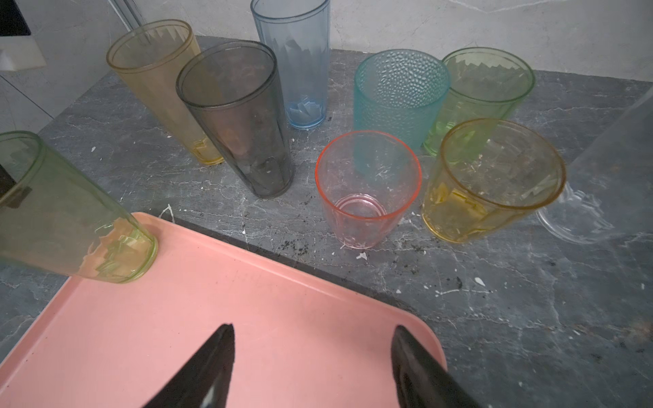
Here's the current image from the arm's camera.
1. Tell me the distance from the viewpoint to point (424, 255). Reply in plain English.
Around 0.236 m.
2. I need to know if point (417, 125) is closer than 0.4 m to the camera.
Yes.
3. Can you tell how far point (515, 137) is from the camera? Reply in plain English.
It's 0.191 m away.
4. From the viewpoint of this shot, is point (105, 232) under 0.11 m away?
No.
